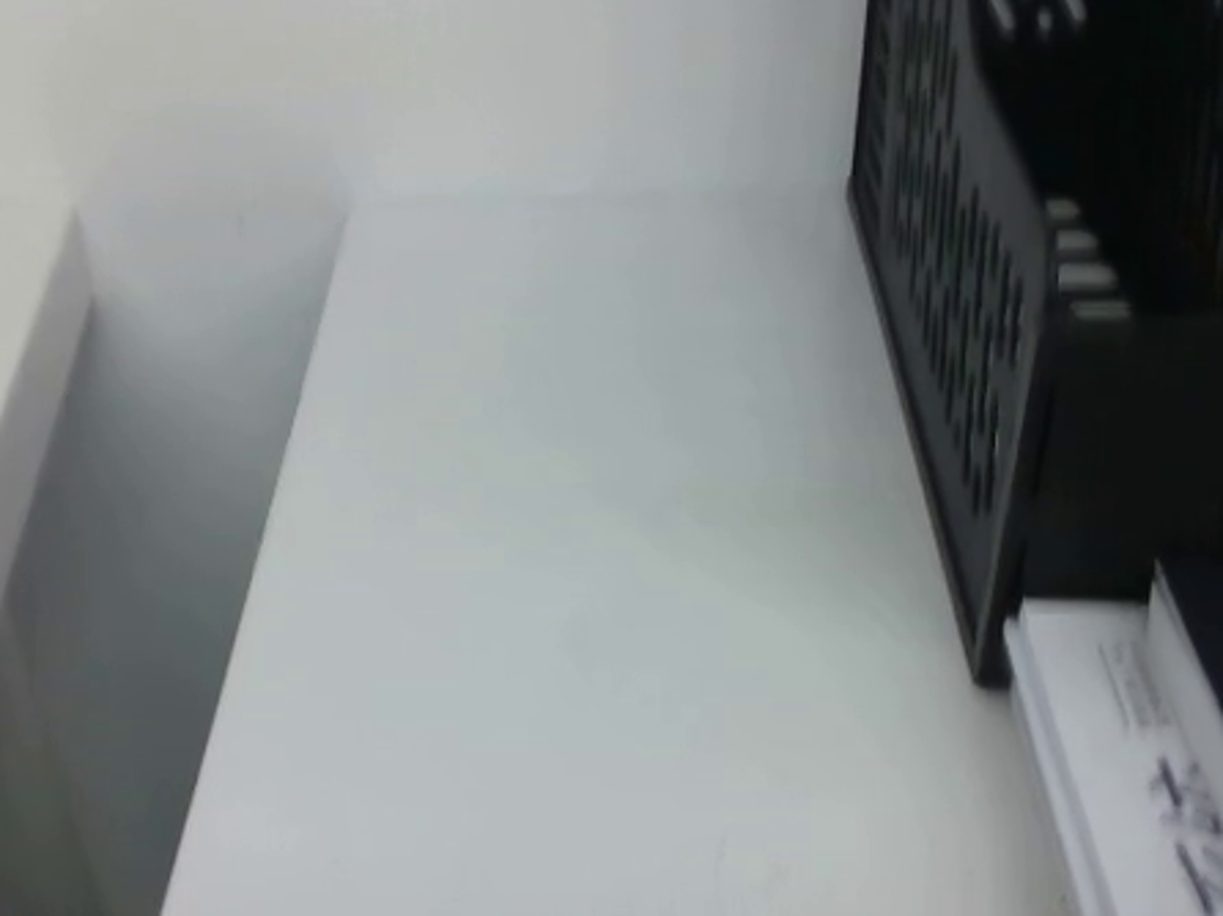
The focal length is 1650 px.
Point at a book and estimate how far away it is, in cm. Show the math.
Pixel: (1155, 873)
Opposite edges: (1050, 806), (1191, 753)
Size in the image = sqrt((1191 - 1050)^2 + (806 - 753)^2) = 151 px
Actual size: about 3.0 cm
Distance = focal length * actual size / size in the image = 1650 * 3.0 / 151 = 32.8 cm
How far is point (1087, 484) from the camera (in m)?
0.350
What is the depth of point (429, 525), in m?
0.444
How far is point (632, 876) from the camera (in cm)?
34.3
